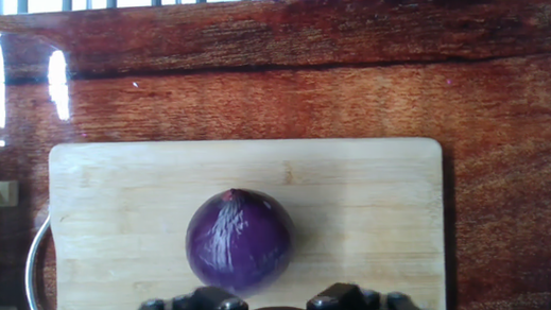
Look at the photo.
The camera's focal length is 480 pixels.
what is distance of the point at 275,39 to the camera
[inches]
17.0
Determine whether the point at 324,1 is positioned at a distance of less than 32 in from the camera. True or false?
true
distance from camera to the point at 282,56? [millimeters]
430
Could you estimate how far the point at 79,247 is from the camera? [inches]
16.4
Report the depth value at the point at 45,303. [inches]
17.0
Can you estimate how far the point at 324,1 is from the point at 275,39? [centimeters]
5.5
